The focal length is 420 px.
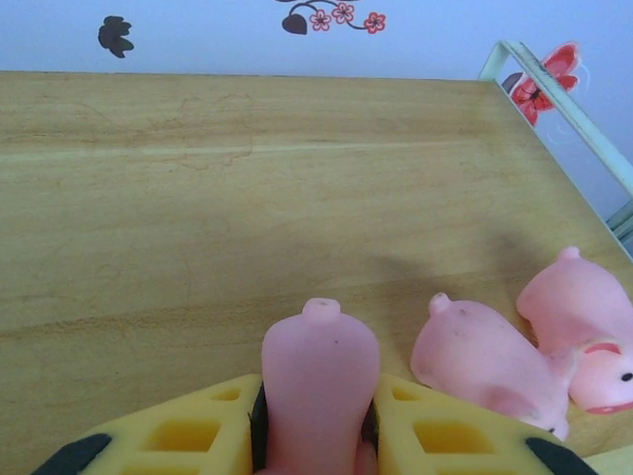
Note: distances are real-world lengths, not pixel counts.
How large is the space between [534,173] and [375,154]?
79mm

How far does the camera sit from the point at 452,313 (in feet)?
0.380

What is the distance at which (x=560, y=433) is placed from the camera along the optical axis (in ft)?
0.342

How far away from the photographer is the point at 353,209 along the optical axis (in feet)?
0.539

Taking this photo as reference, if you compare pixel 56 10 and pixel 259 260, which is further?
pixel 56 10

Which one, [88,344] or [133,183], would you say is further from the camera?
[133,183]

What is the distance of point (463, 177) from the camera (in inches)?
7.37

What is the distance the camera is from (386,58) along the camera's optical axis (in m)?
0.430

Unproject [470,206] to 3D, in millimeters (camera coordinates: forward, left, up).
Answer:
(177, -65, 13)

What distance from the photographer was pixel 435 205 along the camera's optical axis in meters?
0.173

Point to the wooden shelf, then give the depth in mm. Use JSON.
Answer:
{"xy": [163, 197], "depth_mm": 151}

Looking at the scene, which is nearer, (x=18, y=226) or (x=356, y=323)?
(x=356, y=323)

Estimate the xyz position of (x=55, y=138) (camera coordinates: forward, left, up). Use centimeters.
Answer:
(15.8, 10.2, 3.9)

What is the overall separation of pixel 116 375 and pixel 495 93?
0.232 meters

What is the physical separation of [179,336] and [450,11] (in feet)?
1.321

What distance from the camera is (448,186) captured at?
18.2 cm

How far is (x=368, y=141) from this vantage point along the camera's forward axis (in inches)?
7.48

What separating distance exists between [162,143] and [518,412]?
0.153m

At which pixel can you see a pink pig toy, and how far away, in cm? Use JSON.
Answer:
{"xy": [319, 365], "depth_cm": 8.2}
